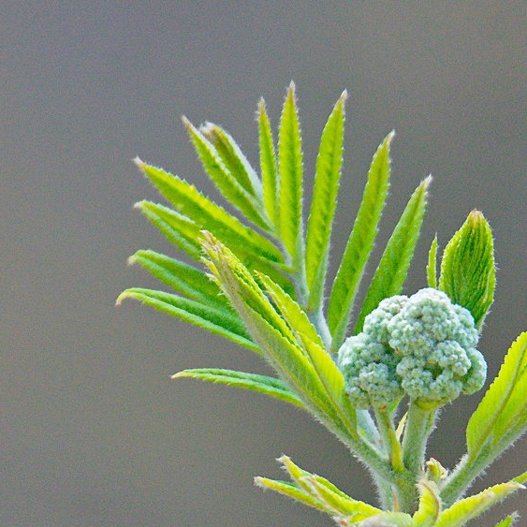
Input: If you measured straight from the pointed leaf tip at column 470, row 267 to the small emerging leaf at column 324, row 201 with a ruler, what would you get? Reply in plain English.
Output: Approximately 2.3 cm.
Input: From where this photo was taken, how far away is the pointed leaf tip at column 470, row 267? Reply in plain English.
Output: Depth: 13.3 cm.
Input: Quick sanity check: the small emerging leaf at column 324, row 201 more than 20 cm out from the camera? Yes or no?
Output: no
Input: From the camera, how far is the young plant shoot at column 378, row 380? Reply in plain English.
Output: 12.7 cm from the camera.
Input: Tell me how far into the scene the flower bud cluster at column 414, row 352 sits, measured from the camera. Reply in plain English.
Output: Estimated at 12.6 cm.
